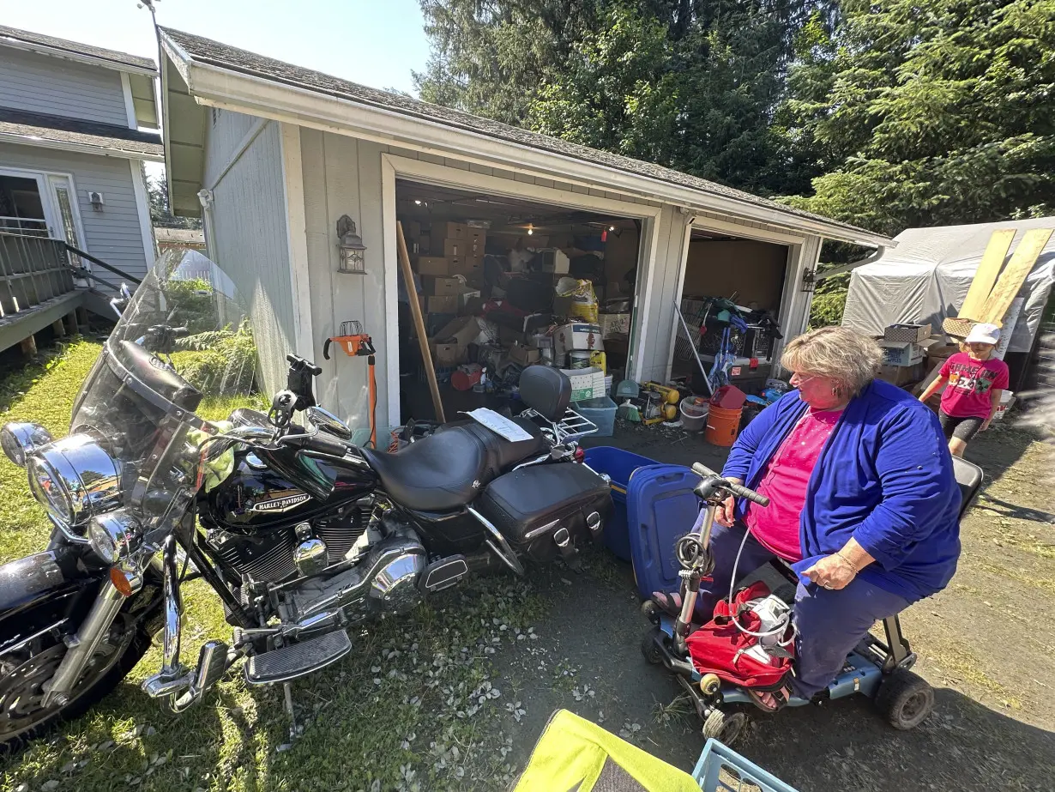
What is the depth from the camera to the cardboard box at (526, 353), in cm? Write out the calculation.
Opposite edges: (508, 354), (540, 354)
Real size parallel to the image plane ≈ 38.3 cm
Size in pixels = 540 − 508 = 32 px
Focal length ≈ 480 px
Distance = focal length × real size / size in pixels = 480 × 38.3 / 32 = 574.5 cm
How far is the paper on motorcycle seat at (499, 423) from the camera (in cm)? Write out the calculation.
Opposite edges: (464, 412), (533, 437)
Real size parallel to the image plane ≈ 38.9 cm
Size in pixels = √((533 − 464)² + (437 − 412)²) = 73 px
Distance = focal length × real size / size in pixels = 480 × 38.9 / 73 = 255.8 cm
